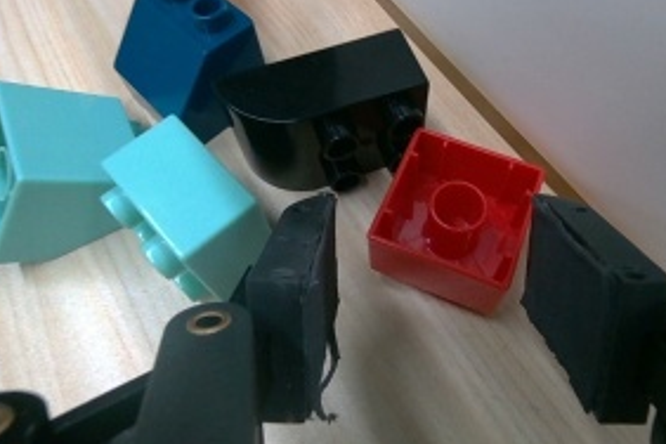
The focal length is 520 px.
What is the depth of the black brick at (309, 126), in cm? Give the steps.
Physical size ≈ 4.7 cm
Edge pixels: (243, 145), (429, 92)
Apparent size = √((429 − 243)² + (145 − 92)²) = 193 px
Depth = focal length × physical size / apparent size = 520 × 4.7 / 193 = 12.7 cm
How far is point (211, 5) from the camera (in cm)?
13.3
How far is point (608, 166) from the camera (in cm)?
10.9
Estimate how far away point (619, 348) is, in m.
0.071
